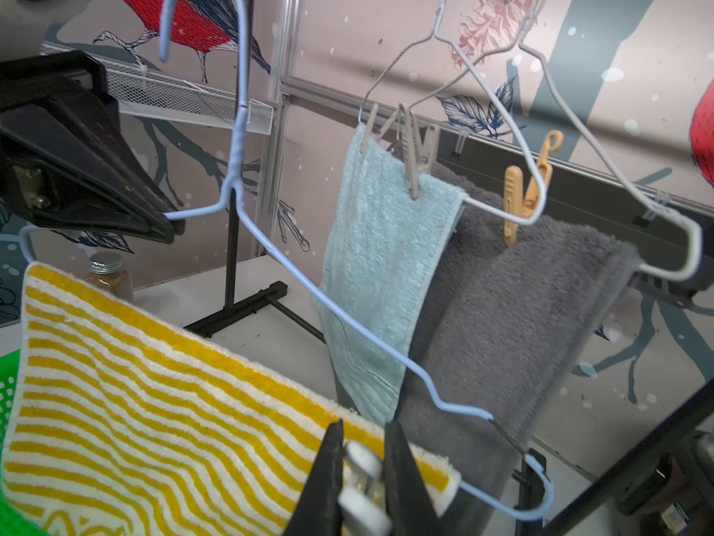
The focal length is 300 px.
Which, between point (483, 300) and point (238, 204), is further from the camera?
point (483, 300)

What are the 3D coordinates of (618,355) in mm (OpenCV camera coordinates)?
(434, 135, 489)

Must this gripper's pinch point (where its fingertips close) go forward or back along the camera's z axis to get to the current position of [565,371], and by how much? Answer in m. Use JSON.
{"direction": "forward", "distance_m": 0.075}

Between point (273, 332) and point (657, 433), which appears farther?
point (273, 332)

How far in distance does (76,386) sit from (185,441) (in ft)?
0.330

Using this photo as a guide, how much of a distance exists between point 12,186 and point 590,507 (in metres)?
0.531

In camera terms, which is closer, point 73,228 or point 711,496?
point 73,228

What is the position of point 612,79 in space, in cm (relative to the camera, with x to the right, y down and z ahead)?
(37.2, -25.5, 42.5)

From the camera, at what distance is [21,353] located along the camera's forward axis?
0.800 feet

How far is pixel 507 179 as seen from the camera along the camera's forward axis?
21.1cm

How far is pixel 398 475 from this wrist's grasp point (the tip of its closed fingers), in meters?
0.026

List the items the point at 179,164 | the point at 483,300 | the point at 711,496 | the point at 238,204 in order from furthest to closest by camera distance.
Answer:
the point at 179,164 > the point at 711,496 > the point at 483,300 > the point at 238,204

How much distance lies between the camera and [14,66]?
0.150 metres

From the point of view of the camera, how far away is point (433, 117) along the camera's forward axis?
1.883 feet

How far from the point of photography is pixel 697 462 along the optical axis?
1.131 ft

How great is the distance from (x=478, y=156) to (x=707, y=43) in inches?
11.42

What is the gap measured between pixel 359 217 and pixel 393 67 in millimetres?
397

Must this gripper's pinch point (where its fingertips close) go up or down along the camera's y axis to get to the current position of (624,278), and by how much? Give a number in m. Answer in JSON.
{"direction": "up", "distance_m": 0.045}

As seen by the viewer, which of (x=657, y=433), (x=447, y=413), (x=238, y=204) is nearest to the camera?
(x=238, y=204)

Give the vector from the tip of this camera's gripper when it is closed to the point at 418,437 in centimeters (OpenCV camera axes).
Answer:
(5.4, 9.6, 18.2)

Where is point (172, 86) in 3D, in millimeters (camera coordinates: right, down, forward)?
(-322, -296, 529)

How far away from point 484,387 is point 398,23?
24.68 inches

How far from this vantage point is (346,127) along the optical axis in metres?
0.679

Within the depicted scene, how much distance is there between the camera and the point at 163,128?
590 millimetres

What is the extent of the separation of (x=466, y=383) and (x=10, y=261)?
707 millimetres

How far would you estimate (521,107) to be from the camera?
0.494m

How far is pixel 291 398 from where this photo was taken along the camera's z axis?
19.5 cm
